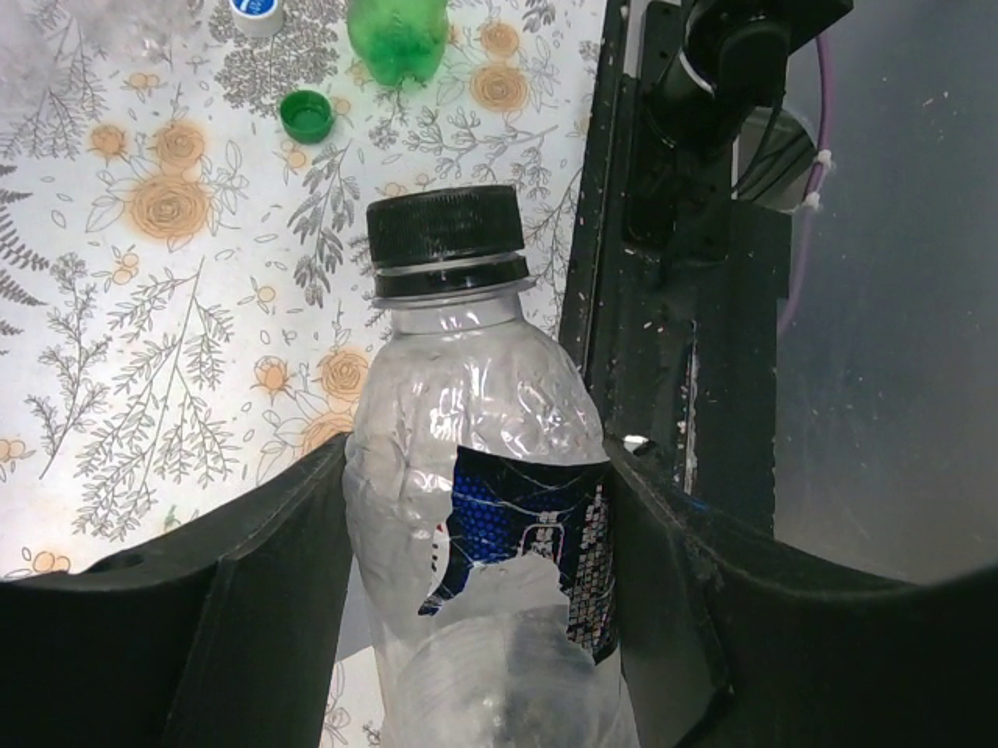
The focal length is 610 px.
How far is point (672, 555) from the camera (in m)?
0.09
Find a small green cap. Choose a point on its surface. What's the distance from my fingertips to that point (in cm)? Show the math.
Where the fingertips would meet: at (481, 453), depth ≈ 14.9 cm
Small green cap: at (306, 112), depth ≈ 37.3 cm
Ahead = object depth - fingertip depth = 37.3 - 14.9 = 22.4 cm
Right of the fingertips ≈ -10.9 cm
Down from the fingertips ≈ -18.2 cm
Straight-line distance = sqrt(ahead^2 + right^2 + down^2) = sqrt(22.4^2 + (-10.9)^2 + (-18.2)^2) = 30.9 cm
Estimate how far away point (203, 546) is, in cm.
8.2
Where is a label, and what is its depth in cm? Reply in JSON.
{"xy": [518, 507], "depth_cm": 10.4}
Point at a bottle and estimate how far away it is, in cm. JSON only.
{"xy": [476, 471], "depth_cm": 10.4}
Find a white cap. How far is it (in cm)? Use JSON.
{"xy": [261, 24], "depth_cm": 37.9}
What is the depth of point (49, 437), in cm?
30.3
